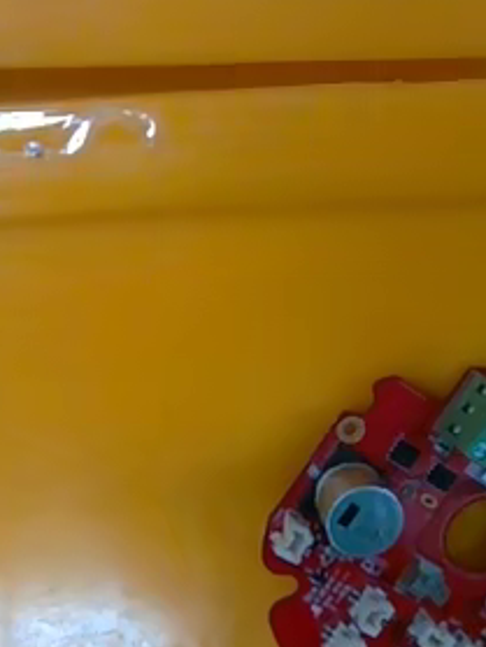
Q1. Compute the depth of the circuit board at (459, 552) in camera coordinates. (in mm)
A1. 208

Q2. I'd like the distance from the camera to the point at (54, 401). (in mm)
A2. 198

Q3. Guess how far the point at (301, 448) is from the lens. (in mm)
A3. 203

